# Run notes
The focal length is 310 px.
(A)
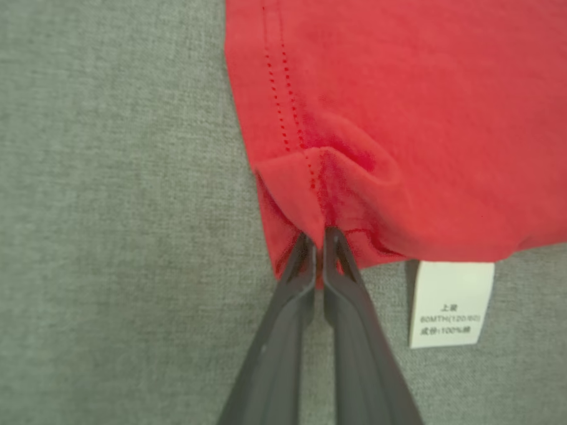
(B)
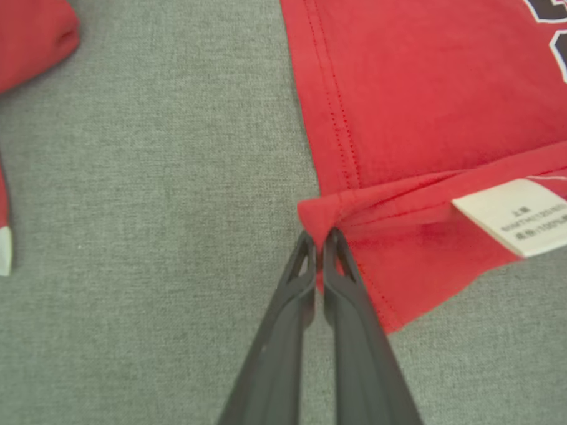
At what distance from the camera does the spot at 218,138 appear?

The distance from the camera to the spot at 218,138 comes out to 13.0 centimetres.

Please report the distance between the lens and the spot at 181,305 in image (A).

In camera coordinates, the spot at 181,305 in image (A) has a depth of 8.7 centimetres.

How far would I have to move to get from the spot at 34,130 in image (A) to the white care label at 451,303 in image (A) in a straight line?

The real-world distance between the spot at 34,130 in image (A) and the white care label at 451,303 in image (A) is approximately 13.3 centimetres.

